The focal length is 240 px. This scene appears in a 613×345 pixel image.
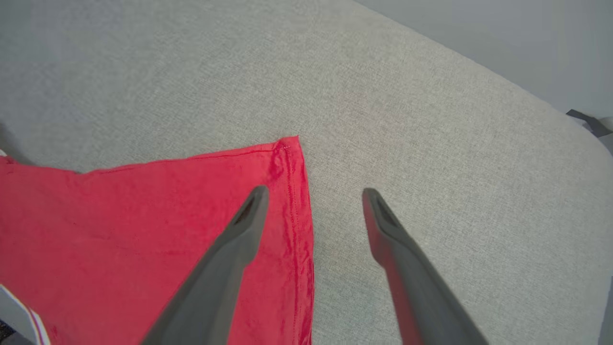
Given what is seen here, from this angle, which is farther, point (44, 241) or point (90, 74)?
point (90, 74)

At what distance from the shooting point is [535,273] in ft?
0.757

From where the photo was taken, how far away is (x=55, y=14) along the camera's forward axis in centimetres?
24.4

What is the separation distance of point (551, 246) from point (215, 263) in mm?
340

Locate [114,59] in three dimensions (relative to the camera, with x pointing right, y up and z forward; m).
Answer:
(-0.198, 0.117, 0.236)

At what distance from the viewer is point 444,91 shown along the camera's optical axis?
26.4cm

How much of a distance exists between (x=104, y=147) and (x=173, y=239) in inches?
4.44

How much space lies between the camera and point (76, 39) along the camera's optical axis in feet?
0.782

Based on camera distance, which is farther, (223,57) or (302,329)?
(223,57)

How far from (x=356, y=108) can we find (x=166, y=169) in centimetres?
19.5

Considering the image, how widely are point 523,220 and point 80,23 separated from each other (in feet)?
1.715

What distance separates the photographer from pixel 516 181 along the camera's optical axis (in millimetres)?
247

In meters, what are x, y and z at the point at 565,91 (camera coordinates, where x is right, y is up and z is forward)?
(0.507, 0.157, 0.429)

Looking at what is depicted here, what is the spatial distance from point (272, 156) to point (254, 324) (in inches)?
5.79

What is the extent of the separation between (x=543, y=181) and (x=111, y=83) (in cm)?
47.4

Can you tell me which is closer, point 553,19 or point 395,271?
point 395,271

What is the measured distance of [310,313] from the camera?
0.206 meters

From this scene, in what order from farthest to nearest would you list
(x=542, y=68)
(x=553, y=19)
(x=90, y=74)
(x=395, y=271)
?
(x=542, y=68) → (x=553, y=19) → (x=90, y=74) → (x=395, y=271)

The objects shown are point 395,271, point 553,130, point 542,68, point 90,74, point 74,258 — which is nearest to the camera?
point 395,271

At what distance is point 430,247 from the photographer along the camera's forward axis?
0.732 ft

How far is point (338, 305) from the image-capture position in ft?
0.689

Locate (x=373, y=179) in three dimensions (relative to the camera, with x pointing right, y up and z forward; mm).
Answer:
(66, -8, 230)

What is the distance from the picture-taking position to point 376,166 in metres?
0.234
